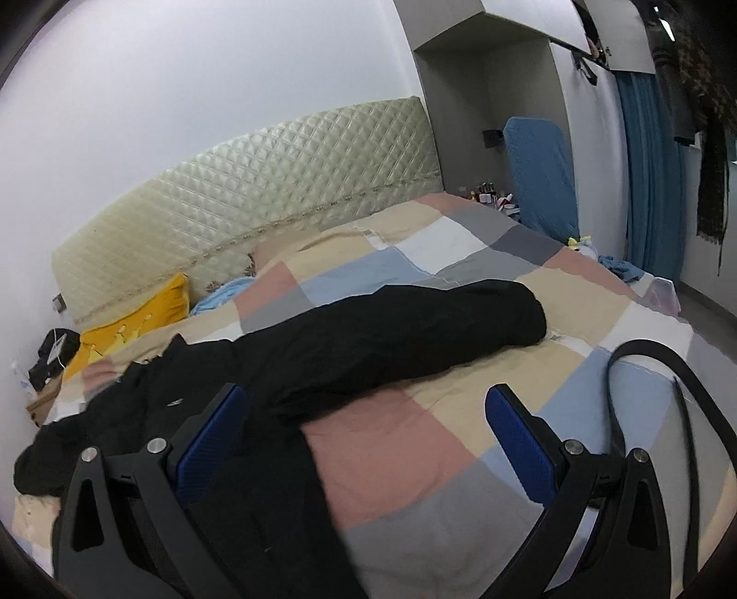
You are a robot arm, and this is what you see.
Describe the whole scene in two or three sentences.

A bedroom is seen with a bed covered in a multicoloured patchwork print, and a dark garment is spread out across it. Behind the bed are a quilted cream headboard and a yellow pillow, with cabinets, a blue curtain and hanging clothes to the right. Two black gripper fingers with blue pads show in the foreground.

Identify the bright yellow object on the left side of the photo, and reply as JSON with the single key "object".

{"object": "pillow"}

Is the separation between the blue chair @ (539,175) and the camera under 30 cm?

no

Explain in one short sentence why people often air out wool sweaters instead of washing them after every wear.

Frequent washing can shrink or wear out wool, while airing it out freshens it gently.

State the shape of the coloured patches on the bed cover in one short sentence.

The patches are four-sided, like squares or rectangles.

